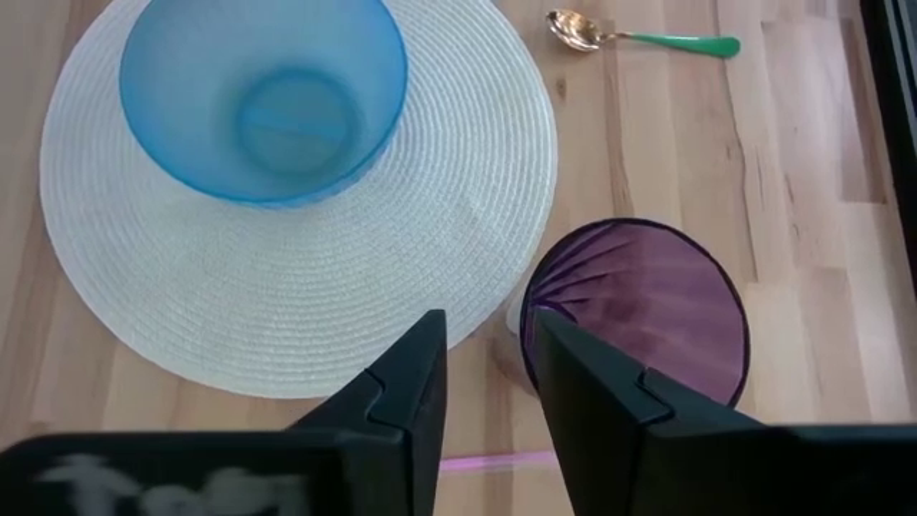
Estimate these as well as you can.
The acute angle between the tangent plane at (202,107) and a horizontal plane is 60 deg.
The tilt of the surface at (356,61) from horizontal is 62 deg.
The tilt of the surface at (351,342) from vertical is 90 deg.
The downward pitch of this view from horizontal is 77 deg.
